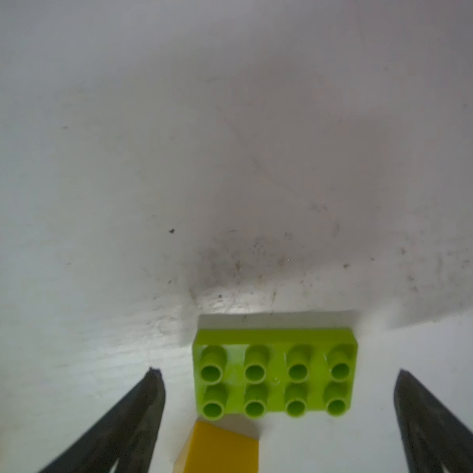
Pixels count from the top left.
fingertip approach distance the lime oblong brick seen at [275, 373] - 0.8 cm
